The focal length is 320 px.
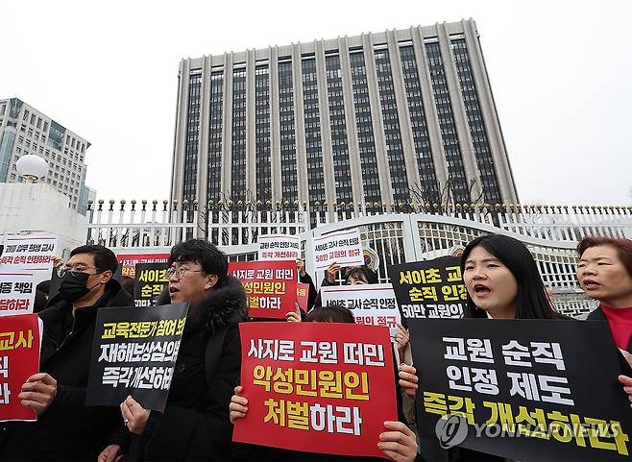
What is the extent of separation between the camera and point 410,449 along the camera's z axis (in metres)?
1.33

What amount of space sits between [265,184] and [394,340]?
2213 inches

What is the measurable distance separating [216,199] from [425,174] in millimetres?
36311

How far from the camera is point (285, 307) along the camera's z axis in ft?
13.4

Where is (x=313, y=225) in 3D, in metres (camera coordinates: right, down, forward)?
(-0.38, -0.90, 50.78)

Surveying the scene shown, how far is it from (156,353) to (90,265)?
4.50ft

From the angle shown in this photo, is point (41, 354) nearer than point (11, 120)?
Yes

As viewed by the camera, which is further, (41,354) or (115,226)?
(115,226)

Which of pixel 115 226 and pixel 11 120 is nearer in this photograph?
pixel 115 226

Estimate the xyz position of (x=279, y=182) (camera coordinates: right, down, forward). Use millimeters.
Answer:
(-6398, -8702, 57562)

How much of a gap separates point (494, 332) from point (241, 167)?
60.9m

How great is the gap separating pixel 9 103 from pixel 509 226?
276 feet

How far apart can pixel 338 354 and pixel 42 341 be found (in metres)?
2.15

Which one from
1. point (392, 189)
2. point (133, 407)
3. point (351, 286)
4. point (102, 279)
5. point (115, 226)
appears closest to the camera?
point (133, 407)

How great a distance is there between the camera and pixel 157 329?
1.85 m

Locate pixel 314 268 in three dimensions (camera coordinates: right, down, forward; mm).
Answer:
(-27, 695, 6012)

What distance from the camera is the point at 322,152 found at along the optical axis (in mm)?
58812

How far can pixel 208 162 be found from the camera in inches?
2357

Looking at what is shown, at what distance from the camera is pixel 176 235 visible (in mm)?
8789

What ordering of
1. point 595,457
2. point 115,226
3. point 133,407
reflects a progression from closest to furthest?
1. point 595,457
2. point 133,407
3. point 115,226

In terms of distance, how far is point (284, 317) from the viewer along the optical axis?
410 centimetres

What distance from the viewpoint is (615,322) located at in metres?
2.12

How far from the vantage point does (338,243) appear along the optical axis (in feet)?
17.0
